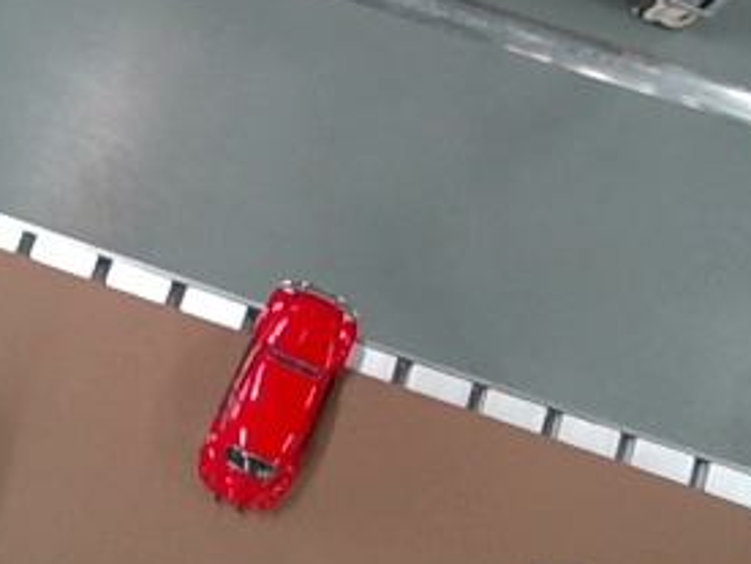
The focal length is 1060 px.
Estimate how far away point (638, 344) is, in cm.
130.4
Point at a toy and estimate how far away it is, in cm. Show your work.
Pixel: (306, 328)
Endpoints: (228, 504), (323, 292)
Apparent size = sqrt((323 - 228)^2 + (504 - 292)^2) = 232 px
Actual size ≈ 10.9 cm
Depth = focal length * actual size / apparent size = 1060 * 10.9 / 232 = 49.8 cm
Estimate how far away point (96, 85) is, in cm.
131.9
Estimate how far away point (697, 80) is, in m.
1.38
